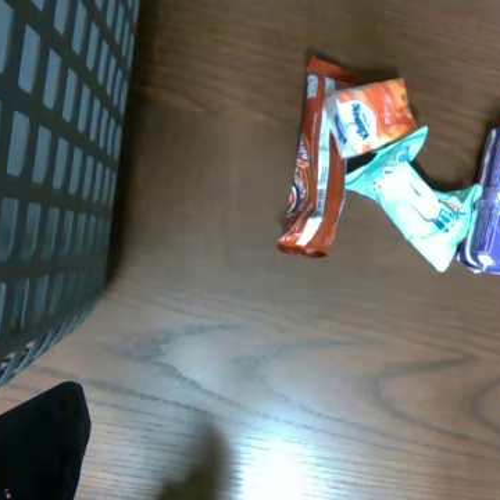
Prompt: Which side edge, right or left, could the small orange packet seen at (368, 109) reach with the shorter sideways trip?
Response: right

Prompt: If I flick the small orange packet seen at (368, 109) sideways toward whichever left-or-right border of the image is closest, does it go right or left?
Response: right

